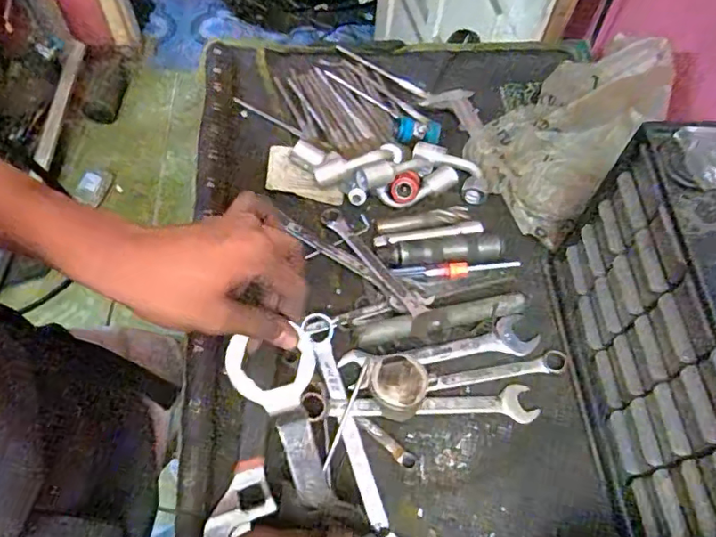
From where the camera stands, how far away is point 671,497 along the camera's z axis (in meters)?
0.427

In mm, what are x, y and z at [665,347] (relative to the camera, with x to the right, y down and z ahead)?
(233, 60, 422)

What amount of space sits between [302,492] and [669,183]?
356 mm

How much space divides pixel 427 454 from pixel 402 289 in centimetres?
15.8

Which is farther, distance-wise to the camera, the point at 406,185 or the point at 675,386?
the point at 406,185

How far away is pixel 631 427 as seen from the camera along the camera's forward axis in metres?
0.467

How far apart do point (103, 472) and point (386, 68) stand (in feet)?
1.876

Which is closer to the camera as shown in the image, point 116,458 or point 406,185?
point 116,458

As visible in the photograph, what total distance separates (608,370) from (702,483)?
124mm

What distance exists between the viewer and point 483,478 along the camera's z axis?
1.655 ft

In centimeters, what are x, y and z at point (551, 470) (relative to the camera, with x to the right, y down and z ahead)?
(17.5, 18.2, 50.4)

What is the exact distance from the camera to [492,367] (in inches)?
21.68

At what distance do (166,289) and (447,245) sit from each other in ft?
1.104

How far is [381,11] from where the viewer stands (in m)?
1.676

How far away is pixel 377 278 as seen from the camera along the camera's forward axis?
573mm

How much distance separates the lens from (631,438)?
468 mm

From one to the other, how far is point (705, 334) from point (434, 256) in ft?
0.875

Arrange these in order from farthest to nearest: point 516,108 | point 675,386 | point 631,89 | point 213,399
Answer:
1. point 516,108
2. point 631,89
3. point 213,399
4. point 675,386

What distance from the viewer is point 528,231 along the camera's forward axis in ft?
2.028

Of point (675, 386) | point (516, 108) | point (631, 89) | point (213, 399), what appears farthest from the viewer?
point (516, 108)

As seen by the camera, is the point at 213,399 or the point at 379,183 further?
the point at 379,183

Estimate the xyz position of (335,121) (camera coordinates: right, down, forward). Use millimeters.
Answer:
(-28, -179, 680)

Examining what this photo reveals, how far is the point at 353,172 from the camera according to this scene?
60.5 cm
